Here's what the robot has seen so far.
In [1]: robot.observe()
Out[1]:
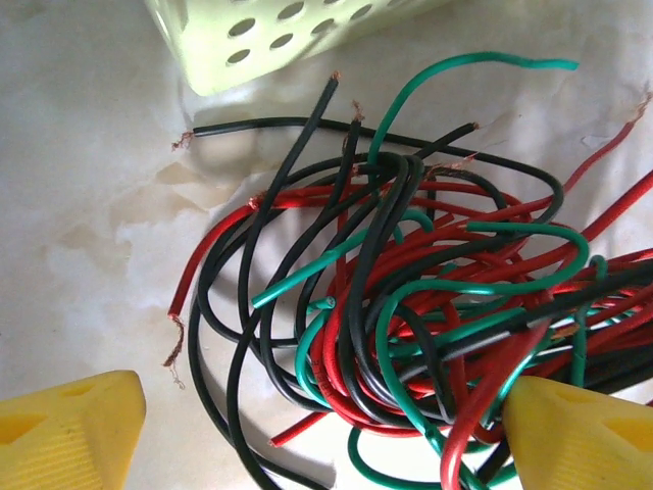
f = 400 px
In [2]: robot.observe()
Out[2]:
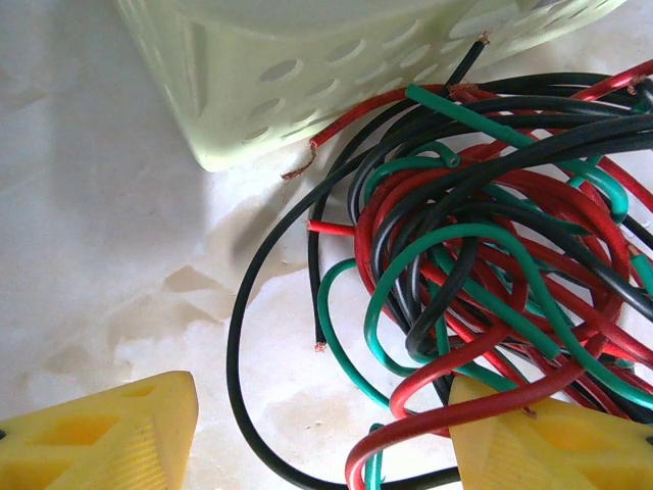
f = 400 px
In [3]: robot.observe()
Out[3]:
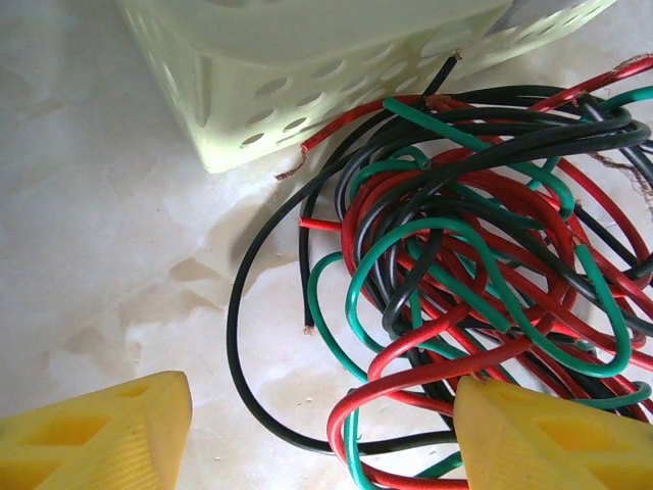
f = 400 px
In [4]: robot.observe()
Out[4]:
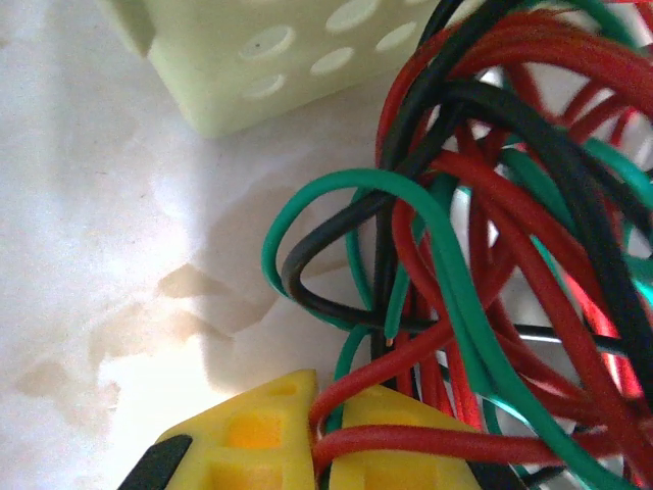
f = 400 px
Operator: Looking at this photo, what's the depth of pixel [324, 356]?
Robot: 9.6 centimeters.
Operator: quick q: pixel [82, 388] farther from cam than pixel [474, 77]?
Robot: Yes.
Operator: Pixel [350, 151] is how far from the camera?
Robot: 10.0 centimeters.
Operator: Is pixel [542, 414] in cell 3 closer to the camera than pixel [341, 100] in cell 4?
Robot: Yes.
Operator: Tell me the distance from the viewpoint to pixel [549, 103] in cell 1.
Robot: 17.2 centimeters.
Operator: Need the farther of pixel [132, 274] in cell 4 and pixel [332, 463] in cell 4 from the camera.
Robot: Pixel [132, 274] in cell 4.
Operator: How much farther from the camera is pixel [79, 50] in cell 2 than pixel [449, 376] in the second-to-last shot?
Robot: 3.8 centimeters.
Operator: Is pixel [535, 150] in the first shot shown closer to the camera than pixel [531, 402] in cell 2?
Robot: No.
